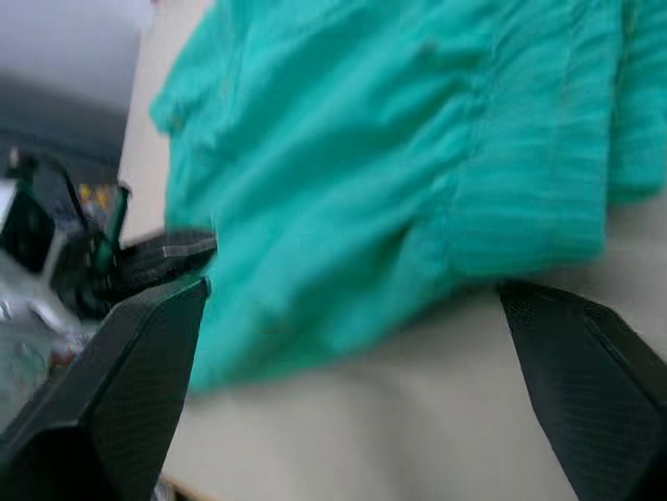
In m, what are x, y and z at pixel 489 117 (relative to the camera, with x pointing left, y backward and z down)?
(-0.032, -0.083, -0.027)

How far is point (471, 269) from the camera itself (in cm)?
8.1

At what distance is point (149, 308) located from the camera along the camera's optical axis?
71mm

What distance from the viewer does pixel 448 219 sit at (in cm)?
8.1

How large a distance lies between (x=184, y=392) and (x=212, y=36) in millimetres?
205

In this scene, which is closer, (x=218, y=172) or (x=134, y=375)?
(x=134, y=375)

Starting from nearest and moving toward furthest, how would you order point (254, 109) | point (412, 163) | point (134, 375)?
point (134, 375) → point (412, 163) → point (254, 109)

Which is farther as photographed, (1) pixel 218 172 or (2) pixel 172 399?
(1) pixel 218 172

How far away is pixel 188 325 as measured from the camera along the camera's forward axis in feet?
0.292

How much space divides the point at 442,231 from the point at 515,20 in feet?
0.152

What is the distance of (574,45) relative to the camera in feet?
0.245

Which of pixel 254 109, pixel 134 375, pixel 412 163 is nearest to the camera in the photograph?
pixel 134 375

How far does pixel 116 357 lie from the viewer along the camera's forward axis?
0.197ft

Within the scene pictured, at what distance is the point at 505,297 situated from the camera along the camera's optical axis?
0.263 ft

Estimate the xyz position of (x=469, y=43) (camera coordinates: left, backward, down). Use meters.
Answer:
(-0.030, -0.090, -0.045)

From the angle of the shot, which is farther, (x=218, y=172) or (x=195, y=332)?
(x=218, y=172)

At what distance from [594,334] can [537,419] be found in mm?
22

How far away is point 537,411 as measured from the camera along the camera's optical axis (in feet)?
0.262

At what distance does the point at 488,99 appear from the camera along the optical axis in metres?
0.086

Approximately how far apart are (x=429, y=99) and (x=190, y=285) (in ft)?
0.229

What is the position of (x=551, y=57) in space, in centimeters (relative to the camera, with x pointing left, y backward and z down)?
(-4.2, -7.7, -3.6)
